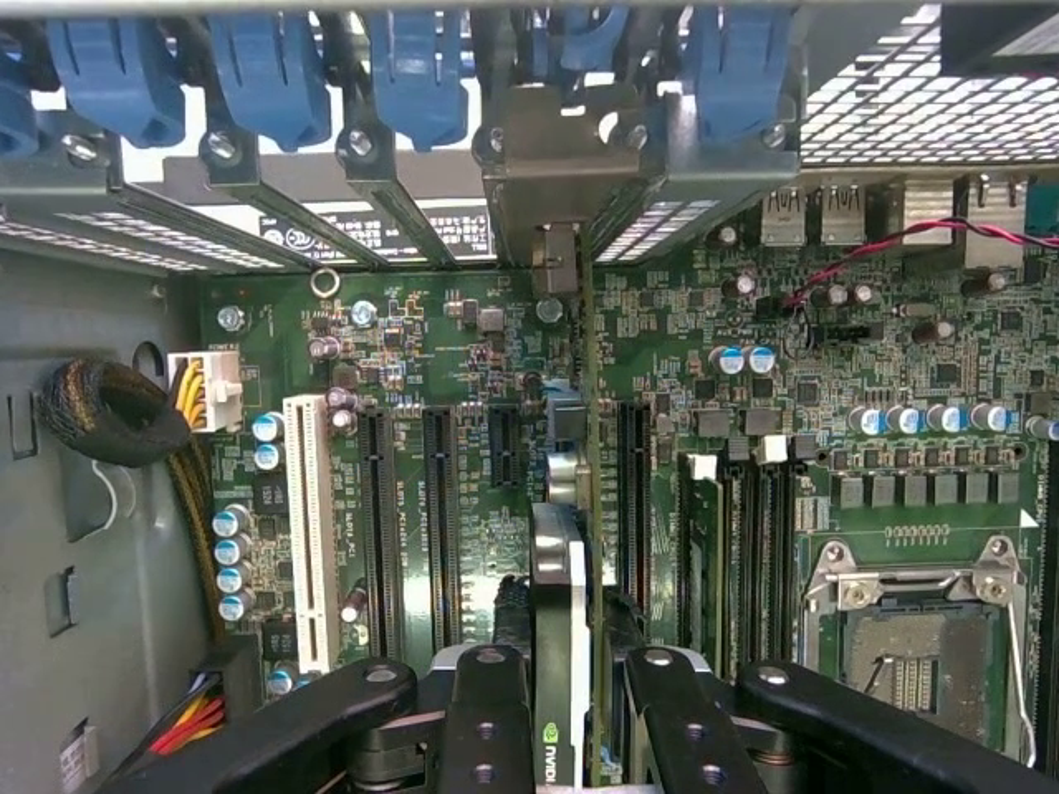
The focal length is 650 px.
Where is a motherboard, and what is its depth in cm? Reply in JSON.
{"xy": [821, 467], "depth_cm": 21.2}
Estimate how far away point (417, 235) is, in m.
0.151
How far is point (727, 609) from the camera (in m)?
0.214
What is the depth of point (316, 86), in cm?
8.6
